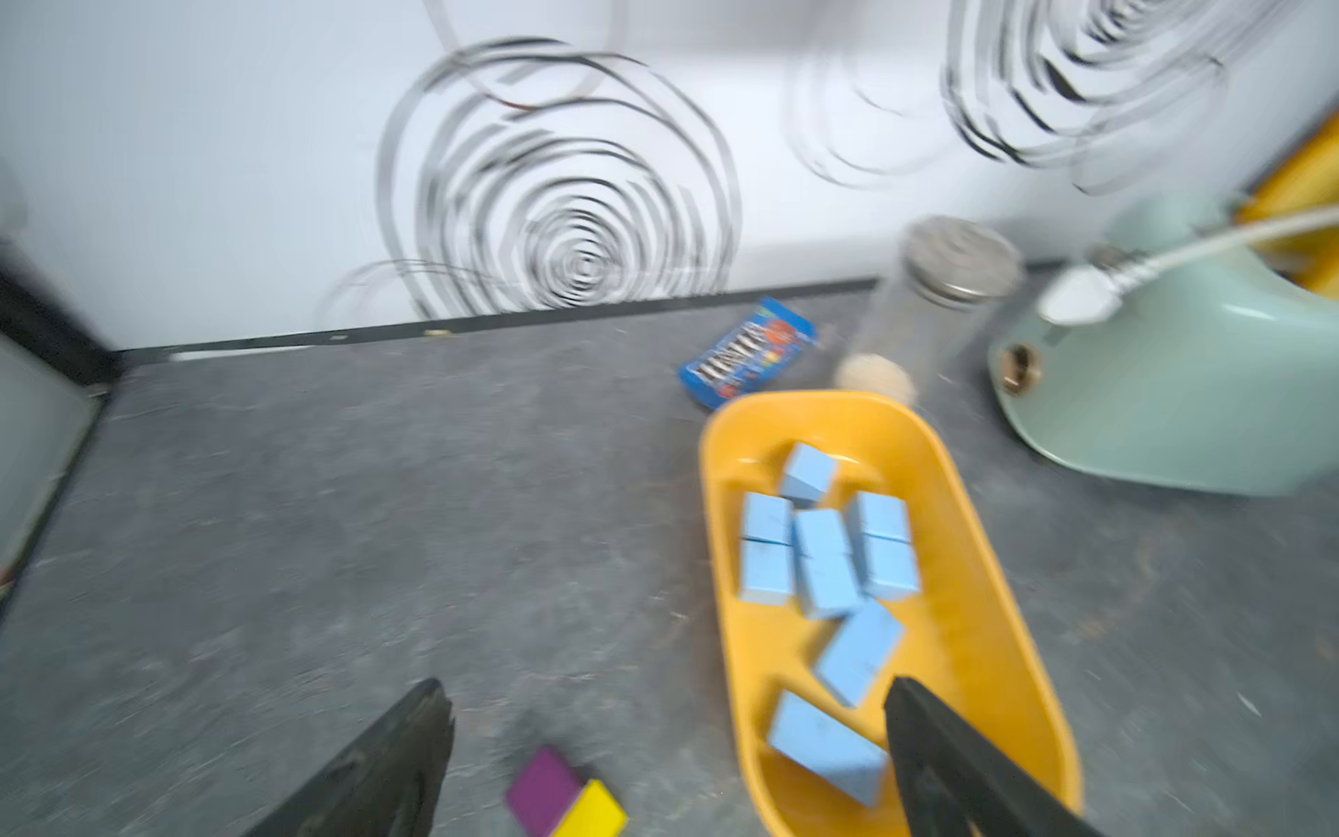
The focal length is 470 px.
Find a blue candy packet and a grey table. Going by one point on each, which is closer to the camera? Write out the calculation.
Blue candy packet: pixel (746, 352), depth ≈ 42.2 cm
Grey table: pixel (362, 545), depth ≈ 32.4 cm
Depths: 32.4 < 42.2
Closer to the camera: grey table
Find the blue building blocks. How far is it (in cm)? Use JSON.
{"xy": [827, 572], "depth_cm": 29.8}
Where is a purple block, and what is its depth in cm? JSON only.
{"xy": [544, 787], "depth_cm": 23.7}
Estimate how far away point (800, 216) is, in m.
0.466
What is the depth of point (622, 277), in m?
0.479
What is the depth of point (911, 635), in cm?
31.1
